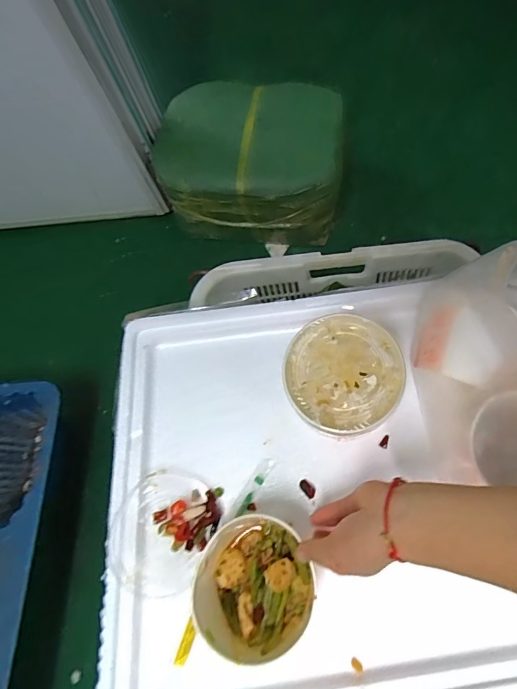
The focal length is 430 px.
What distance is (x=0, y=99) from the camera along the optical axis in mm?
959

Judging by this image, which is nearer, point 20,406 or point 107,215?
point 20,406

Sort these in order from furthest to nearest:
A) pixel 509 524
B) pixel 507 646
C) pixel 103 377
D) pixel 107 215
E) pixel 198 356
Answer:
1. pixel 107 215
2. pixel 103 377
3. pixel 198 356
4. pixel 507 646
5. pixel 509 524

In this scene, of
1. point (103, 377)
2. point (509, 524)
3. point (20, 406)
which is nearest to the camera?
point (509, 524)

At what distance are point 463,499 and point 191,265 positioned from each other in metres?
0.96

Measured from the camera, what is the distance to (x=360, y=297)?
58.1 cm

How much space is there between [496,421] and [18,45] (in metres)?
1.07

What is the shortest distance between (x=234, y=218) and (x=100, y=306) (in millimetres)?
413

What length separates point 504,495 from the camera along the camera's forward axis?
301 mm

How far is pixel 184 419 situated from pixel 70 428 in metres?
0.56

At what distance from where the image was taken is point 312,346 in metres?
0.44

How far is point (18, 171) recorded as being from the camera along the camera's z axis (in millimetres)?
1111

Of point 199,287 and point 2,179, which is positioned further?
point 2,179

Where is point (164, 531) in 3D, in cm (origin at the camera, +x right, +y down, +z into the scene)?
(-9.9, 20.3, 54.0)

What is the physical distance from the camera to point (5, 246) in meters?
1.26

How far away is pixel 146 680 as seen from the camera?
1.661ft

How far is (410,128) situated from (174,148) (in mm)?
721

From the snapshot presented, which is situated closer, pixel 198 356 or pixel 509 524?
pixel 509 524

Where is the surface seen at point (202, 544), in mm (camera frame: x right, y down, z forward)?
(-57, 221, 544)

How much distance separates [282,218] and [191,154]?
0.27m

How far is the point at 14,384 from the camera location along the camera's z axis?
36.97 inches

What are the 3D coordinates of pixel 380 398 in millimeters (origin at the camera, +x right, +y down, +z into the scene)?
(119, 47, 405)

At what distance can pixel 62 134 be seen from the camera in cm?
102.0
